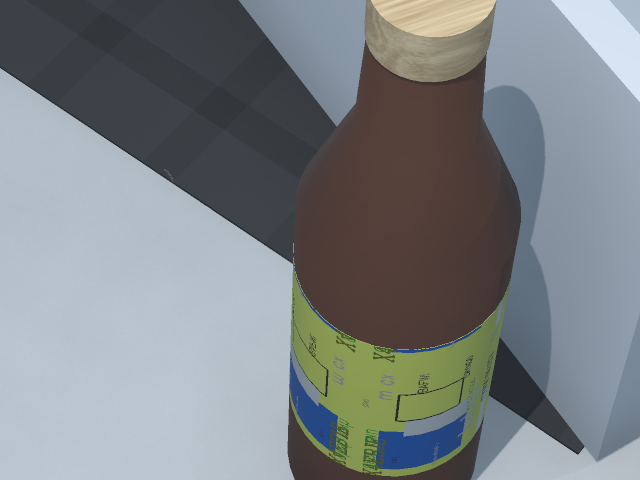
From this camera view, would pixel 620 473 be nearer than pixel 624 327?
No

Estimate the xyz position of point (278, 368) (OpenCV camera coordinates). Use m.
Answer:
(-0.013, 0.042, 0.718)

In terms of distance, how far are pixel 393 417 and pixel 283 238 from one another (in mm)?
135

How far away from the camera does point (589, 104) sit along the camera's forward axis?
0.592m

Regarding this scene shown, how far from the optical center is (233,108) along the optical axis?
77.2 cm

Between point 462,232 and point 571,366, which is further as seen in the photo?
point 571,366

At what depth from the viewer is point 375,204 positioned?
55.4 cm

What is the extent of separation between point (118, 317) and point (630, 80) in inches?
8.81

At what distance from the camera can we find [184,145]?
763 millimetres

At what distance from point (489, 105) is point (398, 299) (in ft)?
0.329

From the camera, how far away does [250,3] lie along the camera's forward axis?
2.585 ft

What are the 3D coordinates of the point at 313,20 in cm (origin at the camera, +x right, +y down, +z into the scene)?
(-0.2, -7.3, 74.2)

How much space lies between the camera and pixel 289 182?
0.755m

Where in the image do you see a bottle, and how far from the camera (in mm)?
(402, 257), 562 mm

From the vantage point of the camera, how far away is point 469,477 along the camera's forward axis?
0.691m

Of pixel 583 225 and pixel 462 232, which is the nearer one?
pixel 462 232

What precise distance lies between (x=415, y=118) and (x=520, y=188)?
135mm

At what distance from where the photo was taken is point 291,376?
0.653m
